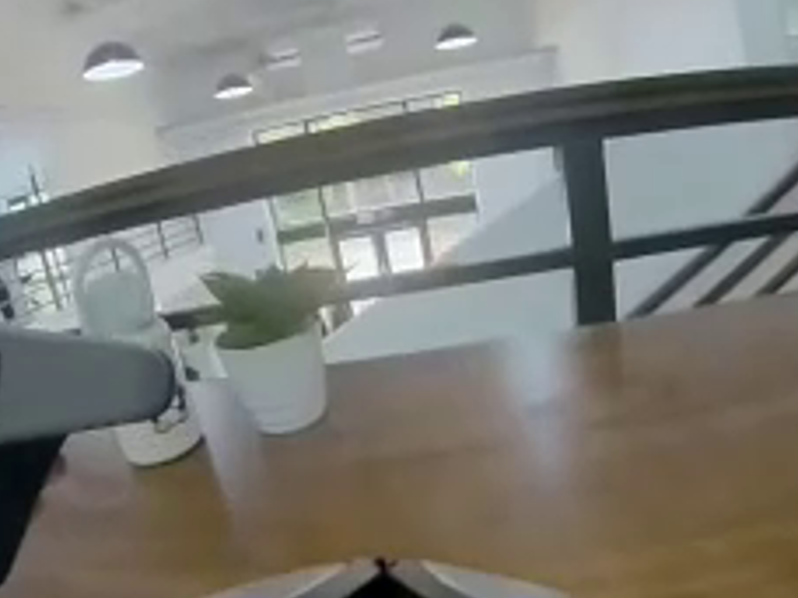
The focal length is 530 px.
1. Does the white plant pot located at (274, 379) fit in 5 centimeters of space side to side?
no
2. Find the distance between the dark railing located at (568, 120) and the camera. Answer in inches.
26.2 inches
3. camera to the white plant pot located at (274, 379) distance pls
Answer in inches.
18.7 inches
